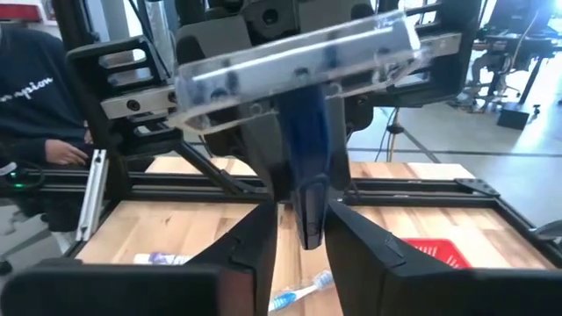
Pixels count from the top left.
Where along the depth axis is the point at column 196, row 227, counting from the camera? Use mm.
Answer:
482 mm.
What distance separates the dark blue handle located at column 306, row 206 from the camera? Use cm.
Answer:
9 cm.
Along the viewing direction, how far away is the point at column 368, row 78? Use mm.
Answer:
77 mm.
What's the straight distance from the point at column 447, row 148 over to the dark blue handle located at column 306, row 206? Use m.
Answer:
3.26 m.
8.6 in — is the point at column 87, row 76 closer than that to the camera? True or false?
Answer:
True.
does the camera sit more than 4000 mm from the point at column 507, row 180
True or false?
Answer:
False.
